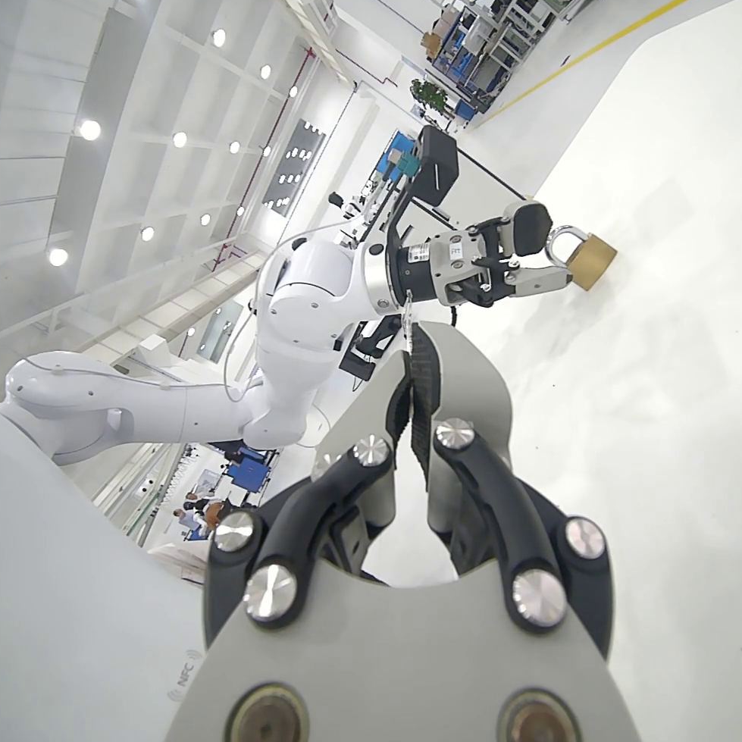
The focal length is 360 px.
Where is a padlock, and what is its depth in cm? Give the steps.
Position in the image: (592, 256)
Endpoints: (566, 267), (590, 234)
Span in the image = √((590 - 566)² + (267 - 234)²) = 41 px
Physical span ≈ 3.6 cm
Distance = focal length × physical span / span in the image = 360 × 3.6 / 41 = 31.6 cm
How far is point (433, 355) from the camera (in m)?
0.108
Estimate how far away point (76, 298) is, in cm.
370.0
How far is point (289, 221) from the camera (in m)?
5.787
